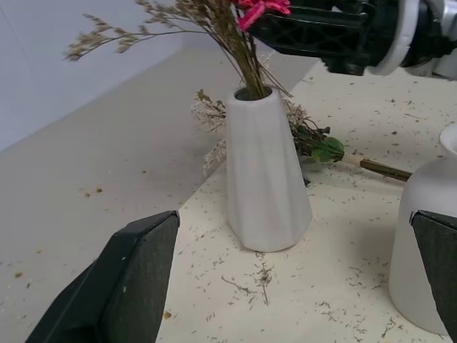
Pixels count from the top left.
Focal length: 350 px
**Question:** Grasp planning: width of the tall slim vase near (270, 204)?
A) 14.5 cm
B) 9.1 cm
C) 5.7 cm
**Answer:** C

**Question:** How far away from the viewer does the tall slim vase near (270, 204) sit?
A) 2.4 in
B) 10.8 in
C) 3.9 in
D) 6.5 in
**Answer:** B

